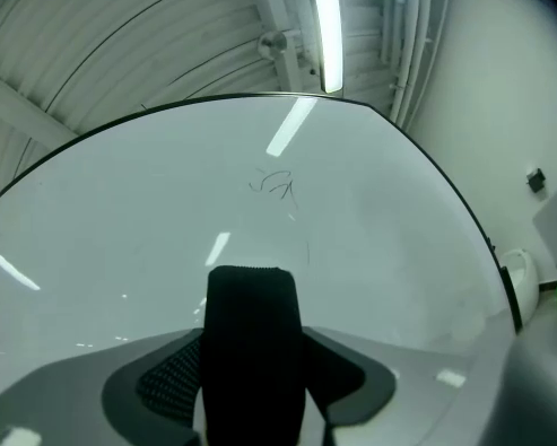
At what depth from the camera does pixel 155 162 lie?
13.5 centimetres

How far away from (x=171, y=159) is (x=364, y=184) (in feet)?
0.628

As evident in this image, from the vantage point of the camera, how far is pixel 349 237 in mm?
132

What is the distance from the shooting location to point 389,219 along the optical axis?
0.522ft

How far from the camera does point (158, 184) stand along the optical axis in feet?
0.401

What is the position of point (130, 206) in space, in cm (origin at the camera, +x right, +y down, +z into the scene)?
(-11.7, -1.8, 10.8)

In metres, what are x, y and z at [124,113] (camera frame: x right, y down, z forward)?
(-0.917, -0.740, 0.742)

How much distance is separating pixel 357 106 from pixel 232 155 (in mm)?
317

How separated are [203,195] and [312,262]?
0.310ft

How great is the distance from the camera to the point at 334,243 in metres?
0.126

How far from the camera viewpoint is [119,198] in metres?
0.108

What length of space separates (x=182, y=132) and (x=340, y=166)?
17.4 cm

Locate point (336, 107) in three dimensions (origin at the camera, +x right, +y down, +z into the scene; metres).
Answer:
(0.105, -0.205, 0.279)

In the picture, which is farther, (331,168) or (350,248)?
(331,168)

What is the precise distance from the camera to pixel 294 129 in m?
0.201

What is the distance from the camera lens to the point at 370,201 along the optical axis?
6.40 inches

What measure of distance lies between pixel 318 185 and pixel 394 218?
88 millimetres

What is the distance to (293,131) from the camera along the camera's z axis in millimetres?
197

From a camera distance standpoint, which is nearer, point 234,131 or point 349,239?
point 349,239

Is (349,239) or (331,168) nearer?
(349,239)

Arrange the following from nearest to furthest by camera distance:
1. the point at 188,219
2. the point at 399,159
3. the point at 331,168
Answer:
the point at 188,219, the point at 331,168, the point at 399,159

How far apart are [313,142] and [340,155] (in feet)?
0.110

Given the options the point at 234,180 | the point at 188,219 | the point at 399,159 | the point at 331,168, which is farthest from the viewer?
the point at 399,159
